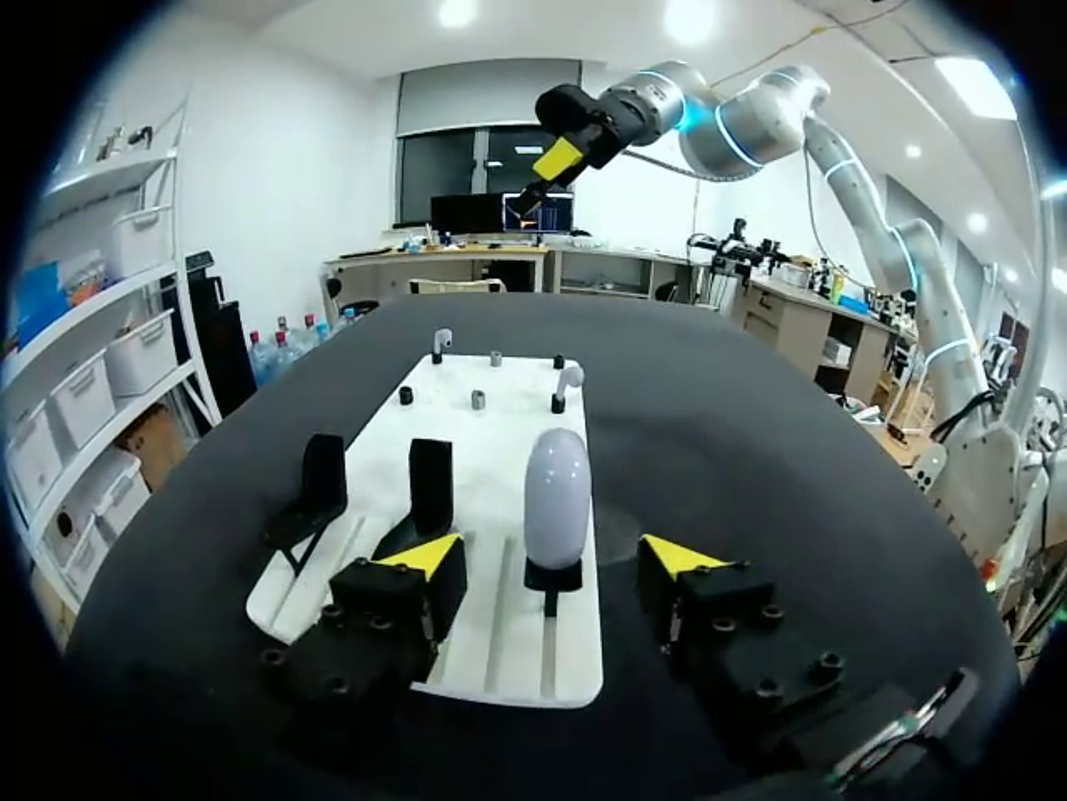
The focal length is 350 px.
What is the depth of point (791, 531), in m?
0.16
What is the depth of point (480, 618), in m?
0.12
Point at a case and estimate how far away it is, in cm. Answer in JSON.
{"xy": [557, 494], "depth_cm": 11.6}
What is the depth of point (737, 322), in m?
1.89
